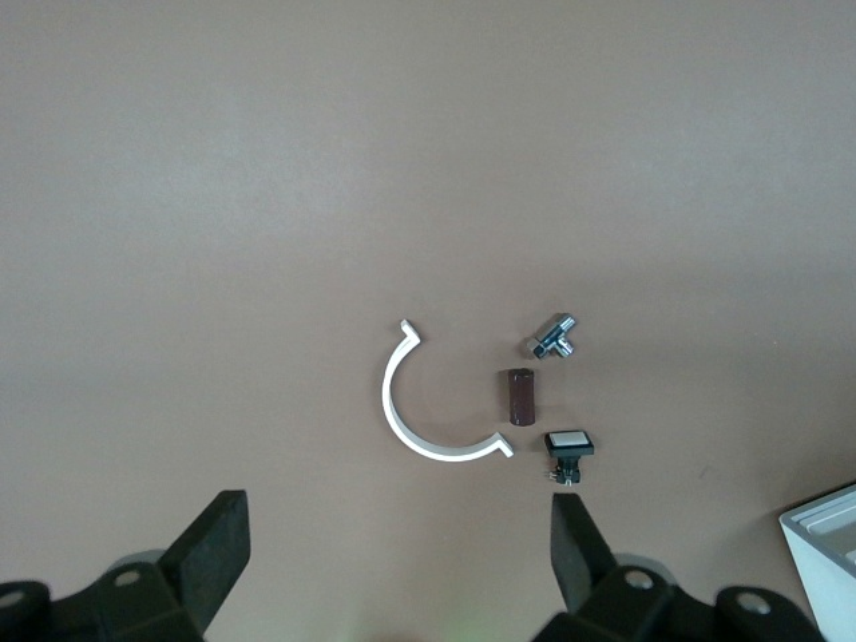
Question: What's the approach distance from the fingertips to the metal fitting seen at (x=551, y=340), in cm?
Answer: 41.7 cm from the fingertips.

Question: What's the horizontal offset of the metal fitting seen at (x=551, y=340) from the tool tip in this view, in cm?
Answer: About 14.3 cm to the right, I think.

